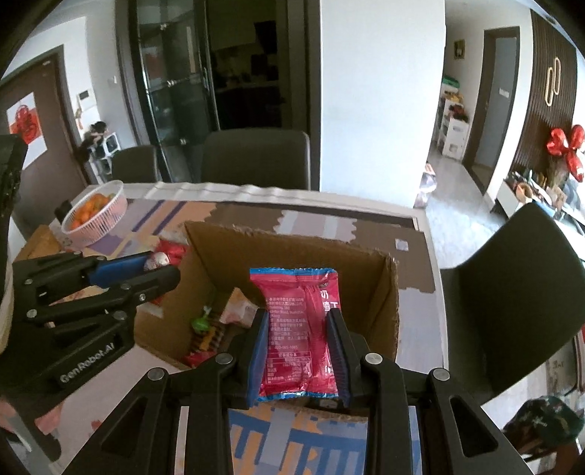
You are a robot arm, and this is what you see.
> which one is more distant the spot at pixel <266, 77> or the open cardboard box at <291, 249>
The spot at pixel <266, 77>, I'd say.
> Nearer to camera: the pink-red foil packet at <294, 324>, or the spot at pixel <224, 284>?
Going with the pink-red foil packet at <294, 324>.
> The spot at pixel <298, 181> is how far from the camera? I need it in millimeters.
Depth: 654 millimeters.
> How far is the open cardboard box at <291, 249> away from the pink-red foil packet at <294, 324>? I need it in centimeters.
Looks like 12.2 centimeters.
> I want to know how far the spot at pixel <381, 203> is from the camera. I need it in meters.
0.521 meters, roughly.
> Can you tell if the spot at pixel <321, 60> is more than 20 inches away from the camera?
yes
